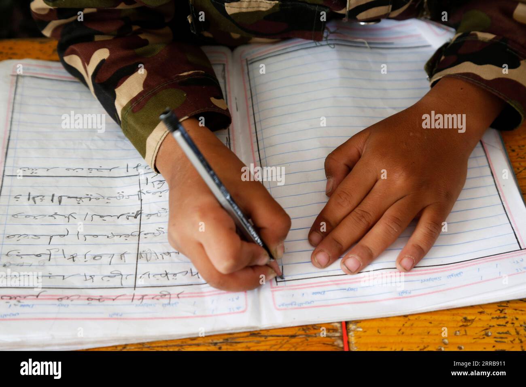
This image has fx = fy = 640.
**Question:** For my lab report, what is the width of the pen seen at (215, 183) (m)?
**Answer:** 0.008 m.

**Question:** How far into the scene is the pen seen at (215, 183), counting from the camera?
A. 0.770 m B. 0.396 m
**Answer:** B. 0.396 m

